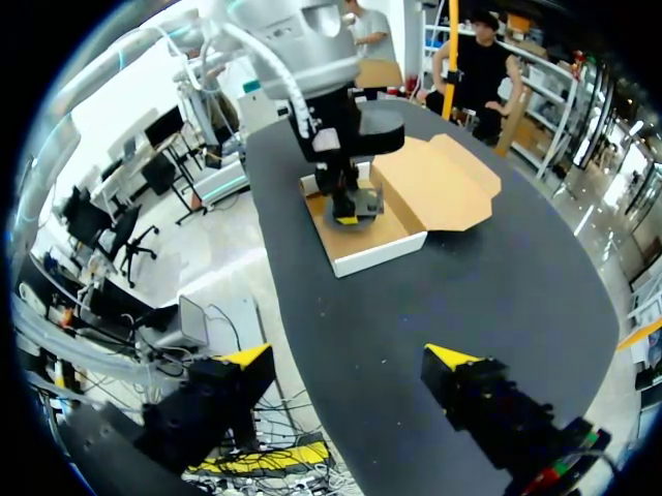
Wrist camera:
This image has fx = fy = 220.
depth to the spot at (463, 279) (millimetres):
296
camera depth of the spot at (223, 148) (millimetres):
1531
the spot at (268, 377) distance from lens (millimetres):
106
